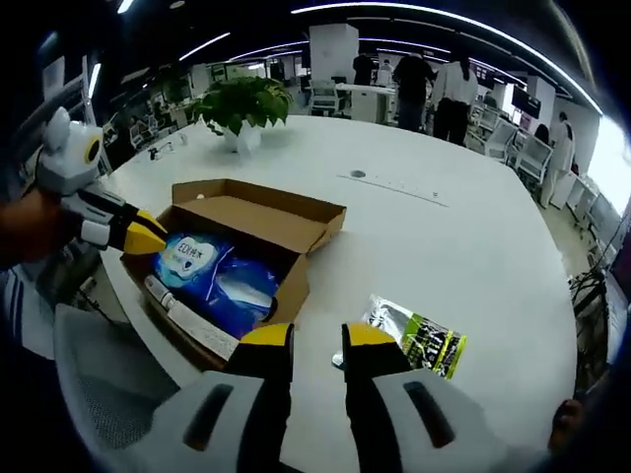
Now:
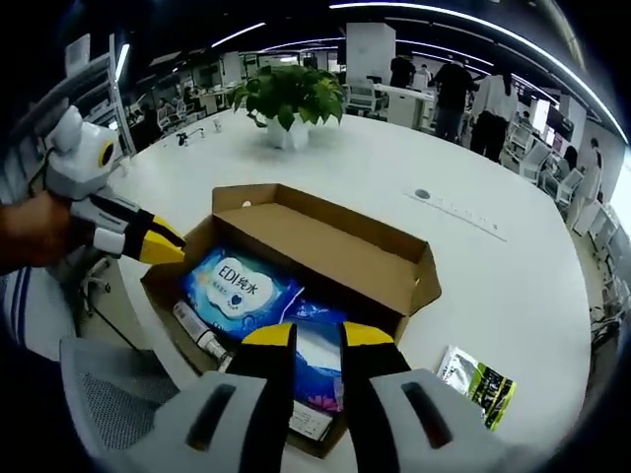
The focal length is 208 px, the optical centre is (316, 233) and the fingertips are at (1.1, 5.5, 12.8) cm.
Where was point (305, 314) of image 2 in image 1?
[234, 266]
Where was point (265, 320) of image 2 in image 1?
[206, 275]
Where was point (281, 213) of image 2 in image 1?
[227, 201]
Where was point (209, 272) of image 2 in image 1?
[172, 250]
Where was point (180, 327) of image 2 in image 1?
[149, 293]
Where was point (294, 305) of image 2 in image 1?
[226, 260]
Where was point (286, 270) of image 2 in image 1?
[222, 237]
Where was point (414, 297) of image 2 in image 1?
[316, 242]
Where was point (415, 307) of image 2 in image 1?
[314, 247]
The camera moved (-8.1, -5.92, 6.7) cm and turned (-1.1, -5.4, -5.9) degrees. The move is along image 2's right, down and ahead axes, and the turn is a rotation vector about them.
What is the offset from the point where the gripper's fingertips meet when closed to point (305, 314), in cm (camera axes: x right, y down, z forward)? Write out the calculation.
Match in image 1: (234, 266)
Lens distortion: small
Corrected for the turn = (234, 266) rotated by (1.1, 5.4, 5.9) degrees = (253, 254)
Shift in y = 254 - 314 = -60 px
Pixels from centre = 254 - 233 = 21 px
Depth = (focal length × move down - pixels from centre × move ahead) / shift = (208 × (-5.92) - 21 × 6.7) / (-60) = (-1231.36 - 140.7) / (-60) = -1372.06 / (-60) = 22.9 cm
Right of the camera ≈ -1.3 cm
Down from the camera ≈ 9.5 cm
Offset = (right, down, depth) - fingertips = (-1.3, 9.5, 22.9) - (1.1, 5.5, 12.8) = (-2.4, 4.0, 10.1) cm
Between the fingers? no
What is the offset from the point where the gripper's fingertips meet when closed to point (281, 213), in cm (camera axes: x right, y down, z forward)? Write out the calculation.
Match in image 1: (227, 201)
Lens distortion: too large to triangulate
Estimated depth ≈ 36.1 cm
Right of the camera = (x - centre x) × depth / focal length = (281 - 316) × 36.1 / 208 = -6.1 cm
Down from the camera = (y - centre y) × depth / focal length = (213 - 233) × 36.1 / 208 = -3.5 cm
Offset = (right, down, depth) - fingertips = (-6.1, -3.5, 36.1) - (1.1, 5.5, 12.8) = (-7.2, -9.0, 23.3) cm
Between the fingers? no
